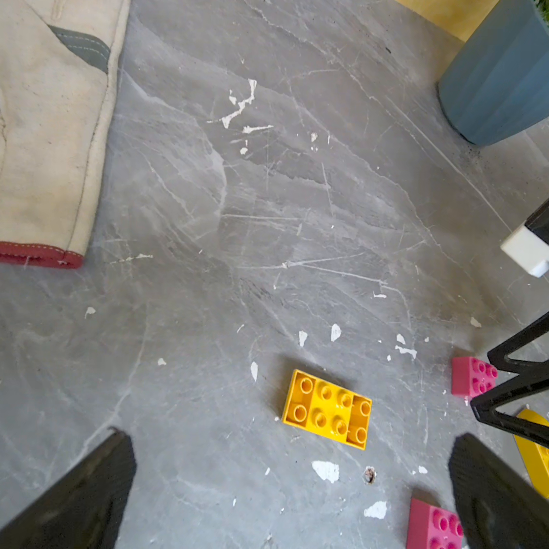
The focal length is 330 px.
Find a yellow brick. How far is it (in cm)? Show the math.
Position in the image: (325, 408)
Opposite edges: (288, 395), (368, 423)
Size in pixels = √((368 - 288)² + (423 - 395)²) = 85 px
True size ≈ 6.0 cm
Depth = focal length · true size / size in pixels = 330 · 6.0 / 85 = 23.3 cm
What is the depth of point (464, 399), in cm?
29.6
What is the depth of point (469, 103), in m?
0.38
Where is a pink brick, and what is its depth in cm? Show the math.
Position in the image: (475, 374)
Opposite edges: (452, 378), (496, 379)
Size in pixels = √((496 - 452)² + (379 - 378)²) = 44 px
True size ≈ 4.1 cm
Depth = focal length · true size / size in pixels = 330 · 4.1 / 44 = 30.7 cm
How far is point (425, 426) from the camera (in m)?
0.27
